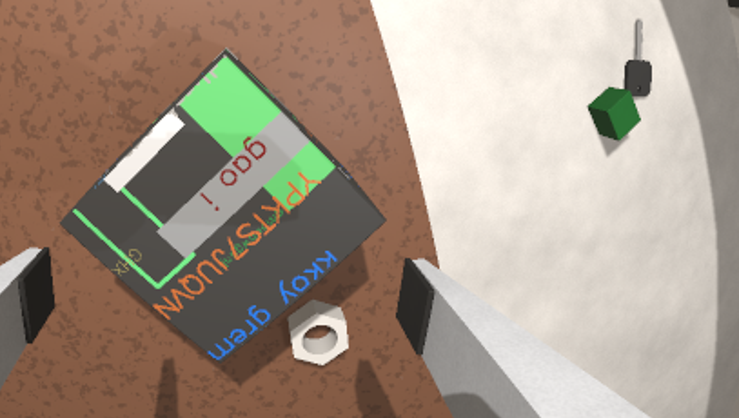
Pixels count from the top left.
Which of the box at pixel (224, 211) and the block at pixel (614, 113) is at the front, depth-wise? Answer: box
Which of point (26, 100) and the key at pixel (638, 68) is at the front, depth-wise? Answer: point (26, 100)
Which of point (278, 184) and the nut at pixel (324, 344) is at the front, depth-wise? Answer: point (278, 184)
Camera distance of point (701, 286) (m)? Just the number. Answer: 0.408
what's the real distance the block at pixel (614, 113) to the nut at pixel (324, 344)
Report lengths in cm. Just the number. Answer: 22.1
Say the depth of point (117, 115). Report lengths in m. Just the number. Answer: 0.252
